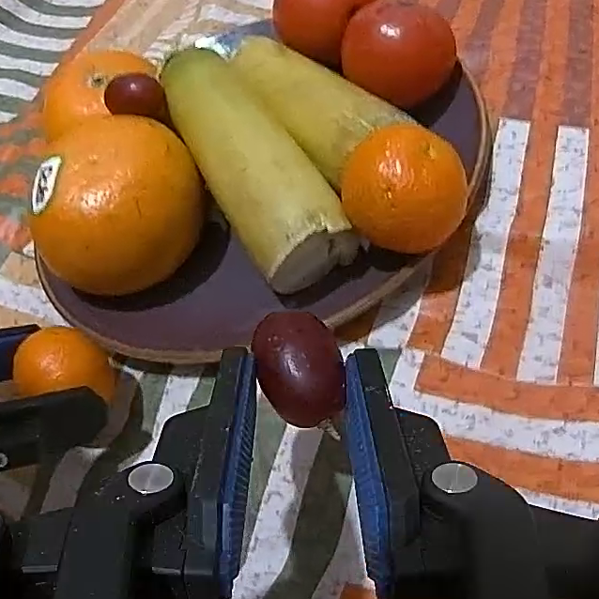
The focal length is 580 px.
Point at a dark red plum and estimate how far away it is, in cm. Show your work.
Location: (299, 367)
Endpoints: (286, 312), (314, 426)
Apparent span = √((314 - 286)² + (426 - 312)²) = 117 px
True span ≈ 2.5 cm
Distance = focal length × true span / apparent span = 580 × 2.5 / 117 = 12.4 cm
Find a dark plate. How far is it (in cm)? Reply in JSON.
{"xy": [461, 114], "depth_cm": 21.0}
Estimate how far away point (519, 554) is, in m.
0.060
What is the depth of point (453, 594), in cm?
6.3
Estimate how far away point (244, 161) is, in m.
0.186
